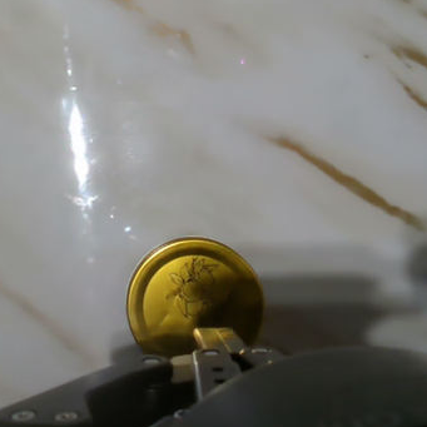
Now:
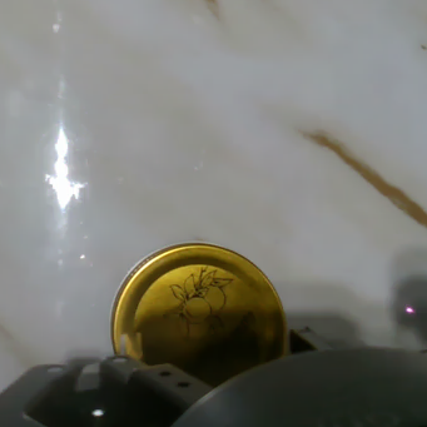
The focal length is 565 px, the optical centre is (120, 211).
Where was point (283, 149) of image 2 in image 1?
[254, 154]
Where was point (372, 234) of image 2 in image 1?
[332, 216]
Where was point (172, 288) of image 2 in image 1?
[170, 276]
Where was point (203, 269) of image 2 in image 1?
[194, 259]
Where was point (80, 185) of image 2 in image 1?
[92, 198]
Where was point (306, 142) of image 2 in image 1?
[272, 146]
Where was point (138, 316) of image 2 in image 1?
[146, 299]
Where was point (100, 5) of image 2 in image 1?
[95, 50]
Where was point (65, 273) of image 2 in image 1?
[87, 269]
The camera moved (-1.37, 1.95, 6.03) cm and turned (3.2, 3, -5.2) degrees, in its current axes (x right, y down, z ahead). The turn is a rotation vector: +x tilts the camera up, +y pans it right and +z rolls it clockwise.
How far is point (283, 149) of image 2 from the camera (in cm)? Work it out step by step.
In image 1: (254, 154)
Lens distortion: small
With the camera's turn undone = (254, 154) rotated by (-3.2, -3, 5.2) degrees = (226, 197)
Disparity in x = 226 - 283 = -57 px
Pixels from centre = 226 - 120 = 106 px
Depth = (focal length * move right - pixels from centre * move ahead) / disparity = (565 * (-1.37) - 106 * 6.03) / (-57) = (-774.05 - 639.18) / (-57) = -1413.23 / (-57) = 24.8 cm
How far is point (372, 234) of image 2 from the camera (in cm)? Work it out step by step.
In image 1: (332, 216)
Lens distortion: small
With the camera's turn undone = (332, 216) rotated by (-3.2, -3, 5.2) degrees = (297, 265)
Disparity in x = 297 - 372 = -75 px
Pixels from centre = 297 - 120 = 177 px
Depth = (focal length * move right - pixels from centre * move ahead) / disparity = (565 * (-1.37) - 177 * 6.03) / (-75) = (-774.05 - 1067.31) / (-75) = -1841.36 / (-75) = 24.6 cm
